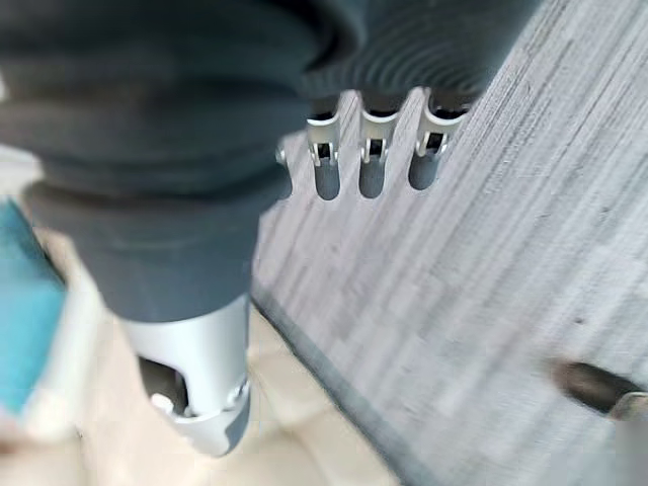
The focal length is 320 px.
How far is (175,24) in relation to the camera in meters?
0.04

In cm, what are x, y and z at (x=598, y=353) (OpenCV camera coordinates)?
(43.8, 14.4, 48.3)

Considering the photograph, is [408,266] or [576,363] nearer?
[576,363]

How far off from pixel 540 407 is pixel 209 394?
2.100 feet

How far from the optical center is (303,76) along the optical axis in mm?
61

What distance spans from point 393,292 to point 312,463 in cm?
37.0

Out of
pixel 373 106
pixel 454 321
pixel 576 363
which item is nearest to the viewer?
pixel 373 106

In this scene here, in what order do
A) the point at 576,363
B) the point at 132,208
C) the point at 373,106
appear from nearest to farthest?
the point at 132,208
the point at 373,106
the point at 576,363

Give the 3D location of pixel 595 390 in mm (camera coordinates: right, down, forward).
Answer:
(428, 197, 477)

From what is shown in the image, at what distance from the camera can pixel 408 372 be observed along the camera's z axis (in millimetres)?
666

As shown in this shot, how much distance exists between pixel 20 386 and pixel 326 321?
867 millimetres

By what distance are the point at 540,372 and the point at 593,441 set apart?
115mm

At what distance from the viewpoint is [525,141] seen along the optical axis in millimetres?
551

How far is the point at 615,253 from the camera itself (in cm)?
47.6

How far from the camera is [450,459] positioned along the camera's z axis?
0.61 m

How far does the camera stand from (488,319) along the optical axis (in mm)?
576

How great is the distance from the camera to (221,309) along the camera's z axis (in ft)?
0.22

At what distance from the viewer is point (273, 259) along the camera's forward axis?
93.5 centimetres

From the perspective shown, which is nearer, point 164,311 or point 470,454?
point 164,311

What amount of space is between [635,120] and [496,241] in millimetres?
252

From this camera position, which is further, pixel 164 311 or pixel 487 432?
pixel 487 432

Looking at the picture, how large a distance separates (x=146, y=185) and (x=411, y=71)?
2.34 inches

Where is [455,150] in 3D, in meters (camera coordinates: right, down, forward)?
(0.282, -0.211, 0.624)
